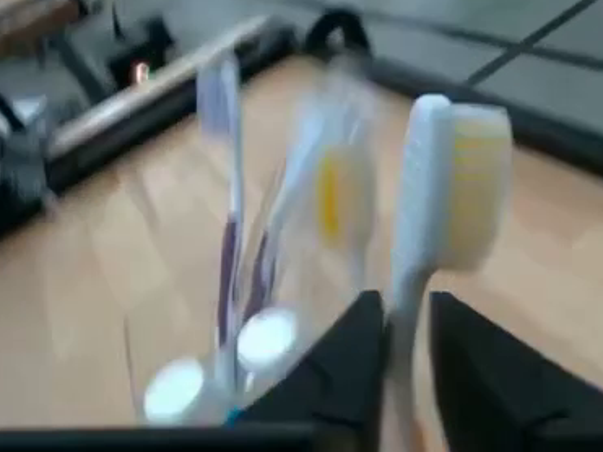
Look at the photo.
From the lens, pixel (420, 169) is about 0.089 metres away.
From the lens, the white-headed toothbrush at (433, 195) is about 0.087 metres away.
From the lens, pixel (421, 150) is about 0.089 metres away.
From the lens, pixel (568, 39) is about 1.973 metres away.
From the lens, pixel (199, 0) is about 4.435 metres away.
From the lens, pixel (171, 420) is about 0.175 metres away.
